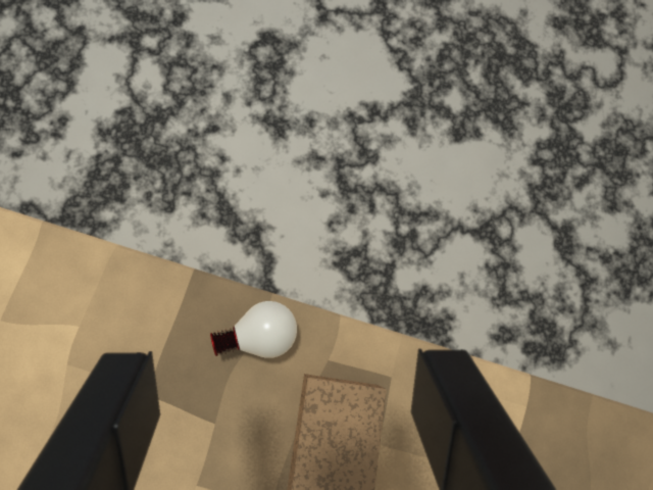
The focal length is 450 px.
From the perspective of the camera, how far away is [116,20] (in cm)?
102.5

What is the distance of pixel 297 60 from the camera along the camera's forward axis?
3.580 feet

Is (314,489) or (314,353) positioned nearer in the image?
(314,489)

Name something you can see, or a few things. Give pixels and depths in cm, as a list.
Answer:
- bulb (259, 332): 29.2 cm
- box (337, 435): 30.6 cm

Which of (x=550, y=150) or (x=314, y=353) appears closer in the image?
(x=314, y=353)

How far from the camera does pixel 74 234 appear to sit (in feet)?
1.030

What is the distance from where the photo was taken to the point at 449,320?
1062mm

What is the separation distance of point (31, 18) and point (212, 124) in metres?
0.477

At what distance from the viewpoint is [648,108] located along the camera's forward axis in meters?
1.247

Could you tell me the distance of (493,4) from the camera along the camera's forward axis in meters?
1.213

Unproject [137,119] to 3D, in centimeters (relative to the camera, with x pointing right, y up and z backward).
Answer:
(-42.8, 28.3, -99.9)

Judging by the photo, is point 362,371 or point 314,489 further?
point 362,371

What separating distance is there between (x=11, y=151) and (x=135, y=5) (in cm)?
44.1

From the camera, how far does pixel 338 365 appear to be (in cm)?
33.5

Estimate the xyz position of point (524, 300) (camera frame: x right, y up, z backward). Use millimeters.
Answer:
(462, -131, -1103)

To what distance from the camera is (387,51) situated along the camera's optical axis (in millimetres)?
1138

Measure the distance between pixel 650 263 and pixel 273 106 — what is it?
994mm

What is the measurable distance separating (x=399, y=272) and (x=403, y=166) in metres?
0.252
